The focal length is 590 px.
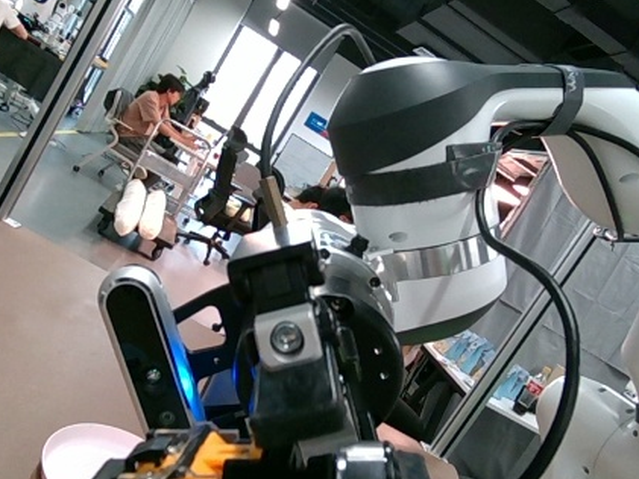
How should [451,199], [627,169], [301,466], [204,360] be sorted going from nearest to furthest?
[301,466] < [204,360] < [451,199] < [627,169]

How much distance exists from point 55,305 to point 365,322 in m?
0.939

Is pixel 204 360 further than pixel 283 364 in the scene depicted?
Yes

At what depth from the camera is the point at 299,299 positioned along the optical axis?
16.1 centimetres

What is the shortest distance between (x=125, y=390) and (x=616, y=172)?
0.737 metres

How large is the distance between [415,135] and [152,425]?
25.7cm

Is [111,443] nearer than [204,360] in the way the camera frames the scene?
No

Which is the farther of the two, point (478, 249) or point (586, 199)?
point (586, 199)

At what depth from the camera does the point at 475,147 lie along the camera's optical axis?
40.2cm

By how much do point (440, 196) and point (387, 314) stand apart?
0.149 m

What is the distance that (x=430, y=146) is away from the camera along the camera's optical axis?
1.305 ft

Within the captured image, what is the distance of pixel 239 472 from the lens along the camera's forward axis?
0.139 metres

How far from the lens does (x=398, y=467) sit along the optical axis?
0.471 ft

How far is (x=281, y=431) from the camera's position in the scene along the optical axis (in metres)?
0.146

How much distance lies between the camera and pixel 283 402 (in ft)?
0.492

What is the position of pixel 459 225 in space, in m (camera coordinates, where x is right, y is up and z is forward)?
(0.095, 0.010, 0.406)

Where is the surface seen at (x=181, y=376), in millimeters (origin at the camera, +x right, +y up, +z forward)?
(-53, -53, 223)

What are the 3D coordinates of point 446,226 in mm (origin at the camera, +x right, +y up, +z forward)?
(87, 9, 405)

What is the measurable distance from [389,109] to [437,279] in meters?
0.120

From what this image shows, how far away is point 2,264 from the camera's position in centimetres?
105.7

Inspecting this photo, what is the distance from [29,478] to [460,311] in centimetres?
50.6

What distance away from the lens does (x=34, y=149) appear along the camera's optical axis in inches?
47.46

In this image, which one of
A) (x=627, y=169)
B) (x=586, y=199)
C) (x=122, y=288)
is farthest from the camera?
(x=586, y=199)
